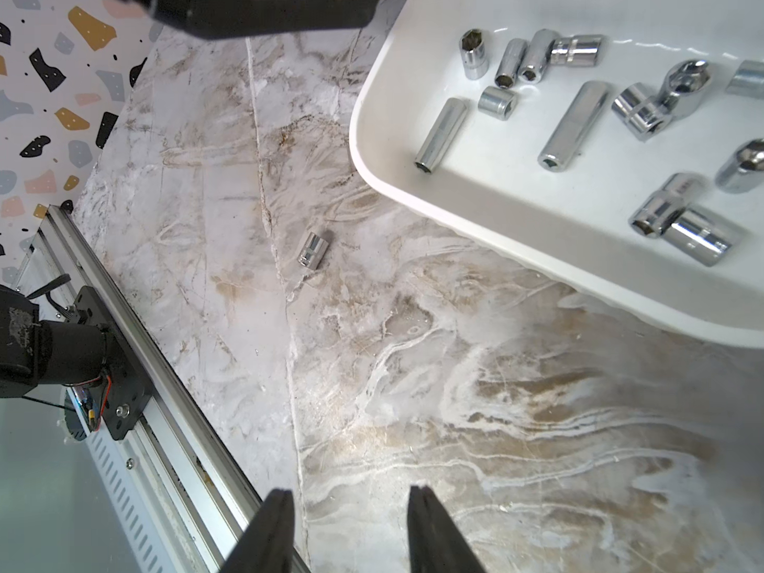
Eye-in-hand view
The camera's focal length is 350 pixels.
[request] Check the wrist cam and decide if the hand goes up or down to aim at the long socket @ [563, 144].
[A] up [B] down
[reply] A
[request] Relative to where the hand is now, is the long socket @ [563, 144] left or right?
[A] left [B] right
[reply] B
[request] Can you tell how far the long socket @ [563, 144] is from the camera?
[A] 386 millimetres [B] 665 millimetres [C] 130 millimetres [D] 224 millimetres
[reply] D
